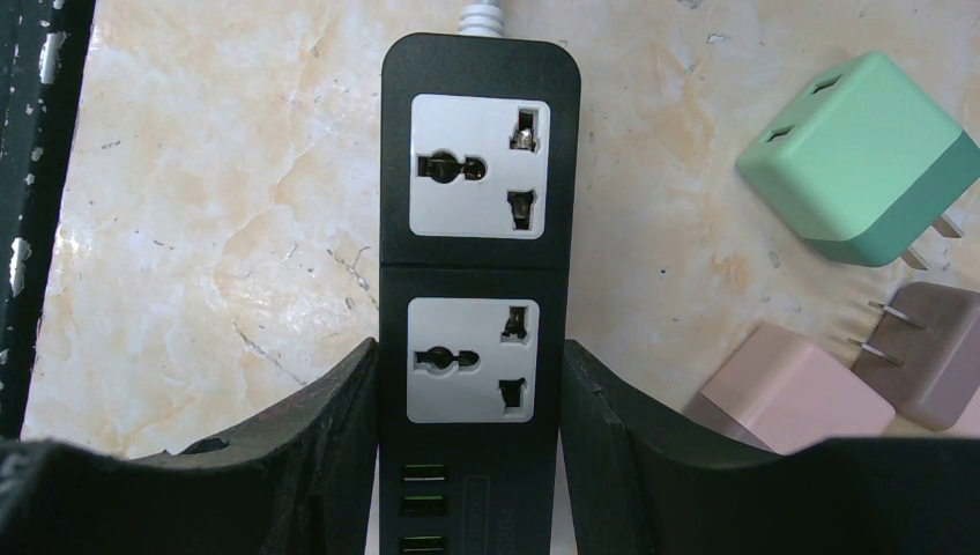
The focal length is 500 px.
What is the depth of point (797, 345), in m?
0.14
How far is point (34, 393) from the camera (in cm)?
16.2
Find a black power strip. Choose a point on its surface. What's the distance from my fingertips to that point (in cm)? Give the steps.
Where the fingertips would meet: at (477, 350), depth ≈ 14.9 cm
Black power strip: at (467, 471), depth ≈ 13.0 cm
Forward = object depth − fingertip depth = 13.0 − 14.9 = -1.9 cm
Right of the fingertips ≈ -0.2 cm
Down from the fingertips ≈ 2.9 cm
Straight-line distance = √(forward² + right² + down²) = √((-1.9)² + (-0.2)² + 2.9²) = 3.5 cm
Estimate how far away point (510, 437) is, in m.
0.13
